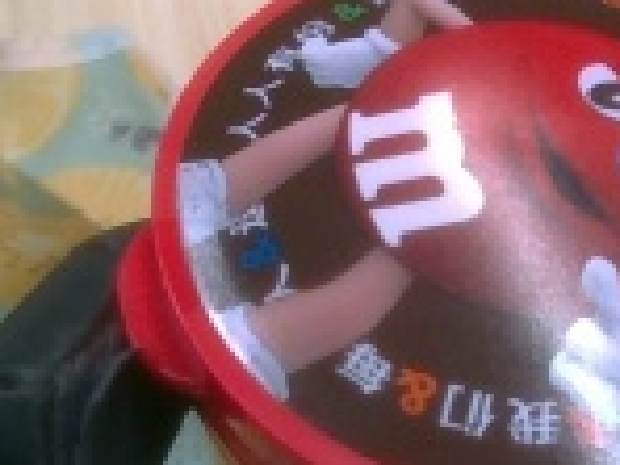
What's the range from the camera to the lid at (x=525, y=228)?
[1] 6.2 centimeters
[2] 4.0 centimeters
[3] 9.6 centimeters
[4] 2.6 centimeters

[1]

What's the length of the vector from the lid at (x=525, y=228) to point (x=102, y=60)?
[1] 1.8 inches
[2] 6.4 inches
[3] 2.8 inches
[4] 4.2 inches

[2]

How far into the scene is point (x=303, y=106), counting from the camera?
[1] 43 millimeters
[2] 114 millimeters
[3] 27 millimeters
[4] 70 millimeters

[4]

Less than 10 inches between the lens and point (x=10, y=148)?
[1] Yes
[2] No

[1]

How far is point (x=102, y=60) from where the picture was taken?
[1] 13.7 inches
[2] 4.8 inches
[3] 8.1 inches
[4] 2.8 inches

[3]

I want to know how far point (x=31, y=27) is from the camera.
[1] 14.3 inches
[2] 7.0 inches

[1]

